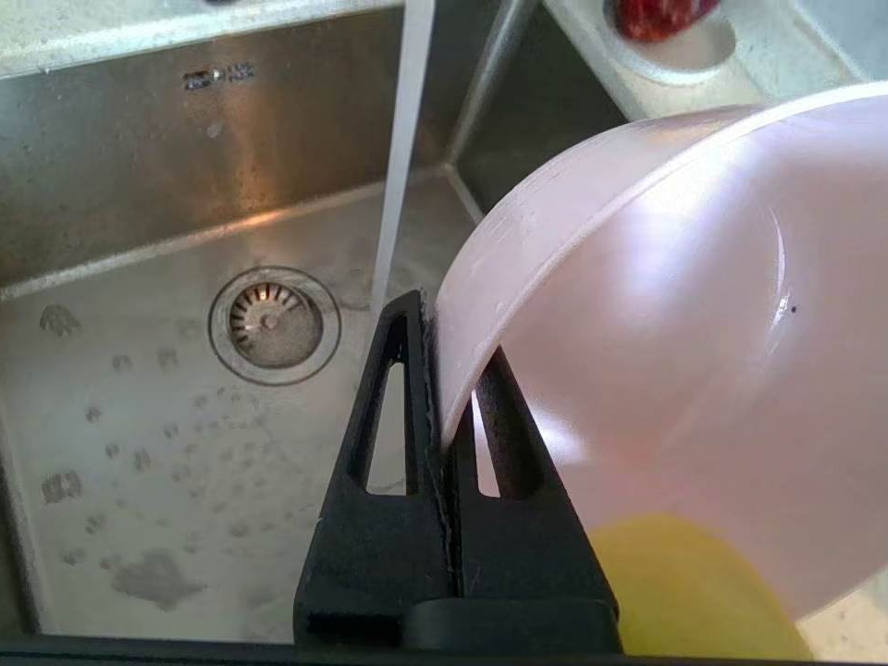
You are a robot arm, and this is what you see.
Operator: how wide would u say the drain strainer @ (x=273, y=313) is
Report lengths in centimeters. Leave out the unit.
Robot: 11.4
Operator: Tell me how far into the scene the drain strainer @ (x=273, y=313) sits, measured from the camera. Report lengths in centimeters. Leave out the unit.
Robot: 53.4
